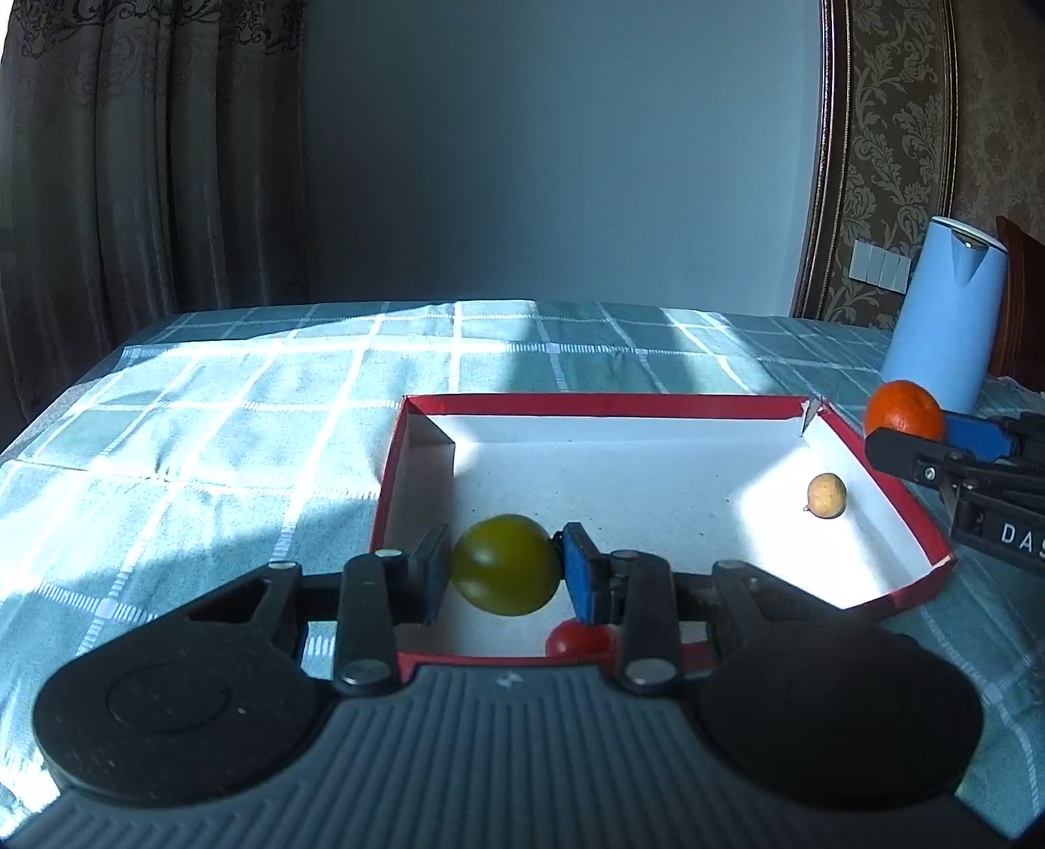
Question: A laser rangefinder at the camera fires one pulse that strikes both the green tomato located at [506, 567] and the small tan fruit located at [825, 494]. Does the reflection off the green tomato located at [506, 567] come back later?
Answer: No

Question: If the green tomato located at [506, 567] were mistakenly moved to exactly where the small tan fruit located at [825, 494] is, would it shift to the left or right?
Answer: Right

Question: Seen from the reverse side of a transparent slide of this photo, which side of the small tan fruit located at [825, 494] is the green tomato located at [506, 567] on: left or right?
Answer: Right

